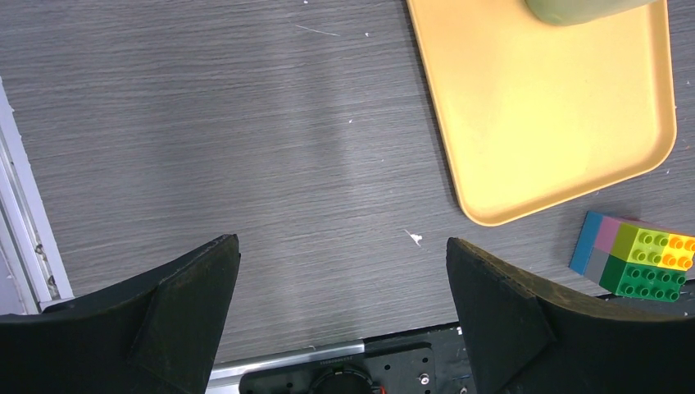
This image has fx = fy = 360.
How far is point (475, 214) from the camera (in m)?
0.341
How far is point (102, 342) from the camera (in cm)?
6.6
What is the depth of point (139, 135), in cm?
29.5
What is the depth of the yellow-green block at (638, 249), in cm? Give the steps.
Real size ≈ 3.1 cm
Edge pixels: (635, 263), (643, 228)
Size in the image = sqrt((643 - 635)^2 + (263 - 228)^2) = 36 px
Depth = focal length * real size / size in the image = 360 * 3.1 / 36 = 31.0 cm
